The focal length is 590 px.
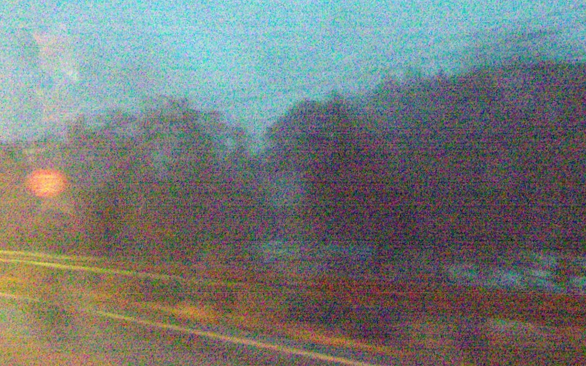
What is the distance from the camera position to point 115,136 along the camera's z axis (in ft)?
174

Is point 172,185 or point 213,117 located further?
point 213,117

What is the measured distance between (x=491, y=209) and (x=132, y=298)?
93.5 feet

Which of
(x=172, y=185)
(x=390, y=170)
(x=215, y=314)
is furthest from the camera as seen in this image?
(x=172, y=185)

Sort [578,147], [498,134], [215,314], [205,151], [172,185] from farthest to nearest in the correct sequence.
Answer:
[205,151] > [172,185] > [215,314] > [498,134] > [578,147]

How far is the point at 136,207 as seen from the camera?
5580 centimetres

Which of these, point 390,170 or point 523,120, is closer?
point 523,120

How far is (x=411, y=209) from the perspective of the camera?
3744cm

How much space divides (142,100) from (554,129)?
129ft

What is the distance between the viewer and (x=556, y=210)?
82.5 ft

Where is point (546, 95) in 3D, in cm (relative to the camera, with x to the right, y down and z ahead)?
(1109, -372, 2517)

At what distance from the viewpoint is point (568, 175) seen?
25041mm

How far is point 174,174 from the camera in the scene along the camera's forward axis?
50.1m

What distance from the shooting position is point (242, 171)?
56.6 meters

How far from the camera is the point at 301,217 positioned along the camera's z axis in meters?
37.4

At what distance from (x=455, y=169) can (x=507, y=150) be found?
2.43 metres

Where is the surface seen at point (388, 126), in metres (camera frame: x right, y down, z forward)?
(6.00, -3.40, 36.56)

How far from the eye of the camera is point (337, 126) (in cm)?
3597

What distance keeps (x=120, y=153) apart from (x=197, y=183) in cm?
777

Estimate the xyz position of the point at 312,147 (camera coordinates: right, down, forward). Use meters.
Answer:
(1.19, -2.03, 34.75)

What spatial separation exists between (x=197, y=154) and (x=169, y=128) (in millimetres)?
4795

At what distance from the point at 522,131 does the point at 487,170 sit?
2.58 m

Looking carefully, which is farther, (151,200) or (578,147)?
(151,200)
